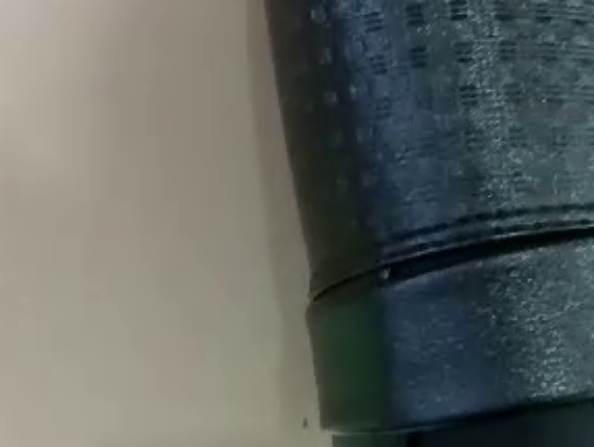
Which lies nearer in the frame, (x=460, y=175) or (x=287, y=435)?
(x=460, y=175)

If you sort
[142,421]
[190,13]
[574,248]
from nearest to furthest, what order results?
[574,248]
[190,13]
[142,421]

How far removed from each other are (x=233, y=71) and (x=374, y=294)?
0.070 metres

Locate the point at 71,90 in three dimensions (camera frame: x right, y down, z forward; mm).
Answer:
(-49, -30, 159)

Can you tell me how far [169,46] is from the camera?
0.157 m

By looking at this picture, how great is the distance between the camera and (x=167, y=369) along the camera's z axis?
7.68 inches

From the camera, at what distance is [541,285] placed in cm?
10.2

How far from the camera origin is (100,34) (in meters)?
0.154

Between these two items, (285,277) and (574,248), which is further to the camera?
(285,277)

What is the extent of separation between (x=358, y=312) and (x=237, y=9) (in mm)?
75

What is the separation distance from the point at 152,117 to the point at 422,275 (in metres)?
0.081

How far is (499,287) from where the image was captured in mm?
103

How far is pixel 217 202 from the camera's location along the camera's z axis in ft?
0.572

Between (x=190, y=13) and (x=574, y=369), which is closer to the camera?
(x=574, y=369)

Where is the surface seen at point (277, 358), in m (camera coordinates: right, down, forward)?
(-0.005, 0.035, 0.196)

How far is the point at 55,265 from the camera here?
178mm

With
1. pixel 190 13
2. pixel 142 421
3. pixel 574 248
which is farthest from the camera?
pixel 142 421

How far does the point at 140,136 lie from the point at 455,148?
8.3 cm

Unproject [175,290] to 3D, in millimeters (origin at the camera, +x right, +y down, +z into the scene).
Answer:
(-30, 16, 184)

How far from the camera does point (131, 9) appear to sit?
15.2 centimetres

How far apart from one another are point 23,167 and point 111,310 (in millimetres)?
43

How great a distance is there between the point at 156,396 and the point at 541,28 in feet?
0.464

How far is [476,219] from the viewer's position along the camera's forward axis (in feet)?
0.344
